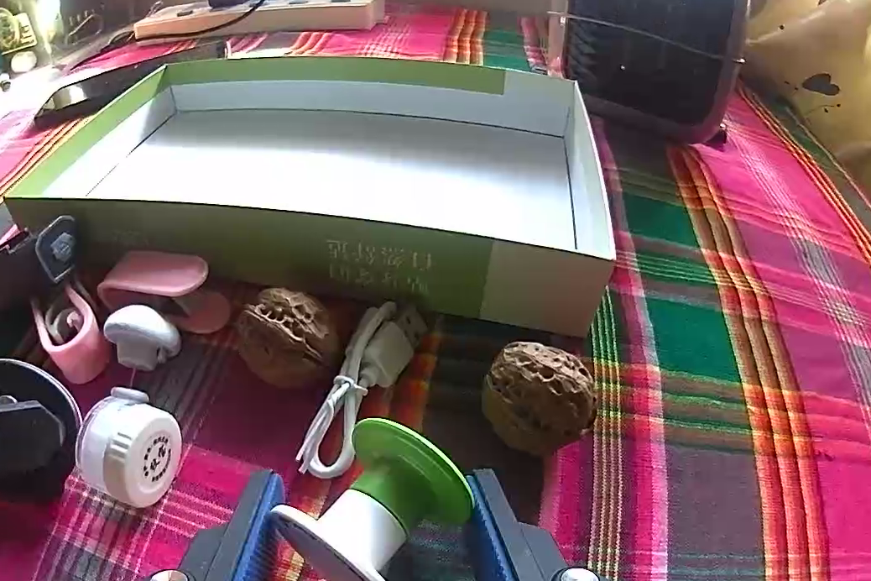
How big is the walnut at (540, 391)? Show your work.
Physical size ≈ 2.8 cm
Endpoints: (521, 450), (555, 348)
Size in pixels = √((555 - 521)² + (450 - 348)²) = 108 px
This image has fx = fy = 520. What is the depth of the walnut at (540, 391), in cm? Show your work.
Distance = focal length · physical size / size in pixels = 520 · 2.8 / 108 = 13.5 cm
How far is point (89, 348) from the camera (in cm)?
15.4
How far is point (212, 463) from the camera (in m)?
0.143
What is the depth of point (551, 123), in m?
0.244
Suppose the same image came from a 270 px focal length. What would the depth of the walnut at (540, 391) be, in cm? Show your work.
Distance = focal length · physical size / size in pixels = 270 · 2.8 / 108 = 7.0 cm
